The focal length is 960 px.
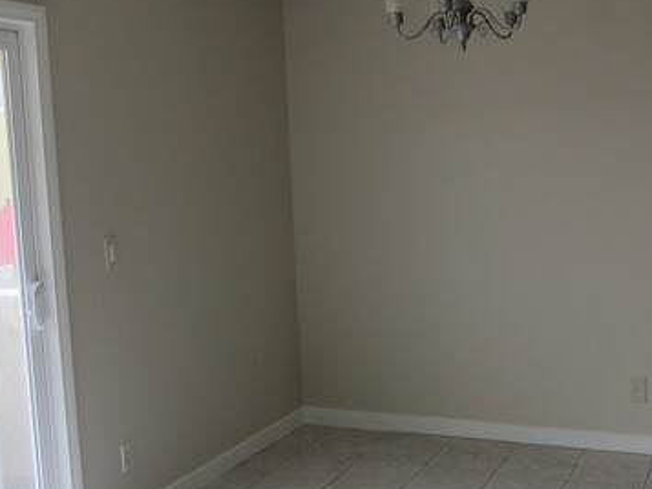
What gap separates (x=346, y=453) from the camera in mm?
4670

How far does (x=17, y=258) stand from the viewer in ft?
11.1

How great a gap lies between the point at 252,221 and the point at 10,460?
1.76 metres

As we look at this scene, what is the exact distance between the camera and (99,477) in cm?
367

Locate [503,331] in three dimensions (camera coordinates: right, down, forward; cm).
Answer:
(87, 43, 470)

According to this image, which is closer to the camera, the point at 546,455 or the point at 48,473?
the point at 48,473

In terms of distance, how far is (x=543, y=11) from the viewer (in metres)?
4.43

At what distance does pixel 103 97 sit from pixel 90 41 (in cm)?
21

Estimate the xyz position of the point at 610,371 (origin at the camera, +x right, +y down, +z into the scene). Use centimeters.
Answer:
(135, 60, 451)

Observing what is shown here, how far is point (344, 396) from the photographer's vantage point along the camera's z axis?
5099 millimetres

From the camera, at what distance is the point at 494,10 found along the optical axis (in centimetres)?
455

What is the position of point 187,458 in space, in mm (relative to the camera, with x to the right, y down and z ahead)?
(-604, 936, 4209)

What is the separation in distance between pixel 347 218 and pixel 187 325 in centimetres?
116

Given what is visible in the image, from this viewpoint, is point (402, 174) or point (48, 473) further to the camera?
point (402, 174)

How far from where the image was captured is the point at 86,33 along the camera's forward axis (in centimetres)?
359

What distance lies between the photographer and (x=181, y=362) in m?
4.16

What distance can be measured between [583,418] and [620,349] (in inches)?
15.4

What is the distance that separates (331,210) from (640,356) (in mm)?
1697

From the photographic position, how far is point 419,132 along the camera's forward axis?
4.76 meters

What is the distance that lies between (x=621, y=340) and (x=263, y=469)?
1784 millimetres

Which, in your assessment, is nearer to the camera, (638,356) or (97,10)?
(97,10)
